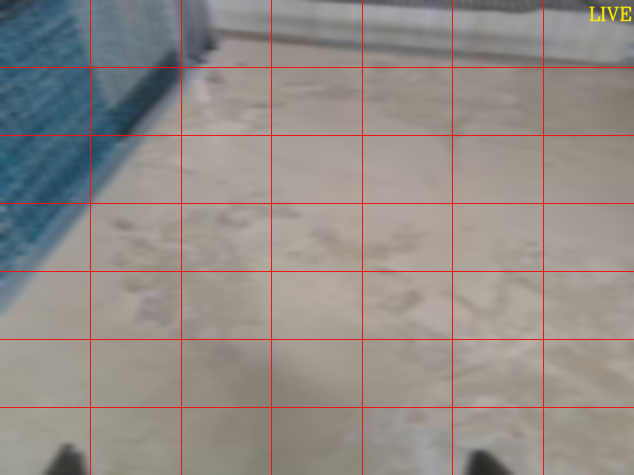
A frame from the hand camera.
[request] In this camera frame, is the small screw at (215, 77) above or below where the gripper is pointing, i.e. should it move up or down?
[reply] Looks like up.
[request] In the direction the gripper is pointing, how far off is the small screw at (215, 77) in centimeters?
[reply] Roughly 38.2 cm ahead of the tips.
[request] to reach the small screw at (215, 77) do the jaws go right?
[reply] No.
